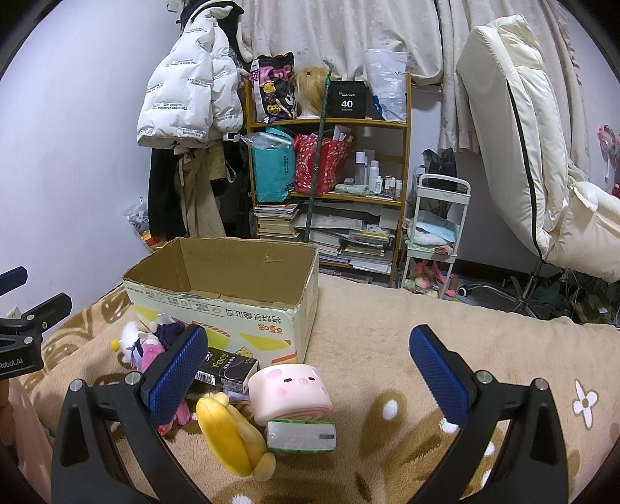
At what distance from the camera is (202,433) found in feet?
0.638

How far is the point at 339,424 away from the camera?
0.214 metres

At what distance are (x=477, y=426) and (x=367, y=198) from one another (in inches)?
38.20

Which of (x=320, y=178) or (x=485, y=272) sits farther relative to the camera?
(x=485, y=272)

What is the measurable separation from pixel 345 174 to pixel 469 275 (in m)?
0.910

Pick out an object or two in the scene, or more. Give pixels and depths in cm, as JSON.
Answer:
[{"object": "green-and-white packet", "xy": [300, 436], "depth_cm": 14.8}, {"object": "yellow plush", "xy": [228, 438], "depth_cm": 13.9}, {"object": "pink pig squishy", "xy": [290, 392], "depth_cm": 19.5}]

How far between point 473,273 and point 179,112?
1.616m

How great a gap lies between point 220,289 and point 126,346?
0.653 ft

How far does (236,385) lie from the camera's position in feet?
0.692

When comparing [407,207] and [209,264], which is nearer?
[209,264]

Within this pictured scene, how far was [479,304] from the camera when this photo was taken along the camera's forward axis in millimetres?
931

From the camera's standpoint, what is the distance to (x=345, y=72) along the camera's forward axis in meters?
0.820

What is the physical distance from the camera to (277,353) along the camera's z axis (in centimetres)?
24.9

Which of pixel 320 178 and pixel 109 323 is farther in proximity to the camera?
pixel 320 178

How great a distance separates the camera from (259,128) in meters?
0.956

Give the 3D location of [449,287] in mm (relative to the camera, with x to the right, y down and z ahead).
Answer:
(713, 154, 1056)

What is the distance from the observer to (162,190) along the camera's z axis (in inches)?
36.00

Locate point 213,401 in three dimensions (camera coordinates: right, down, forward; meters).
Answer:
(-0.086, 0.130, 0.176)
